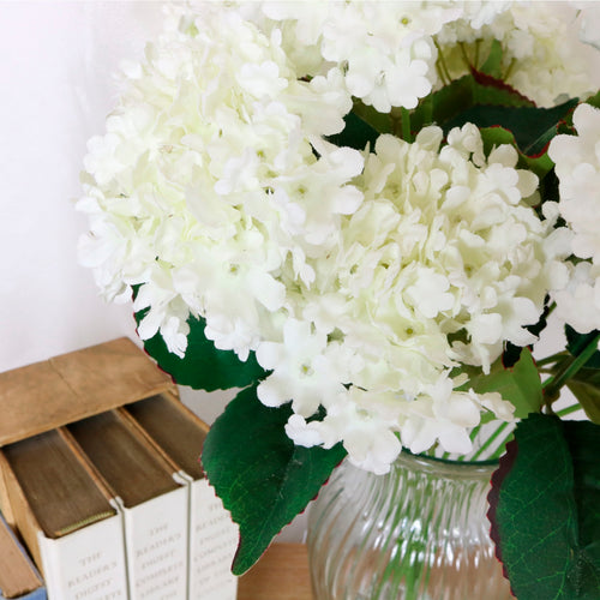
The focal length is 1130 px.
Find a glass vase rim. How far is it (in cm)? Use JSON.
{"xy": [450, 462], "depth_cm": 79.9}
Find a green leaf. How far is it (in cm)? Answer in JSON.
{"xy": [262, 472], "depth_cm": 73.8}
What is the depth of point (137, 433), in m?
0.929
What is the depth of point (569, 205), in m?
0.629
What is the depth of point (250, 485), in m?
0.731
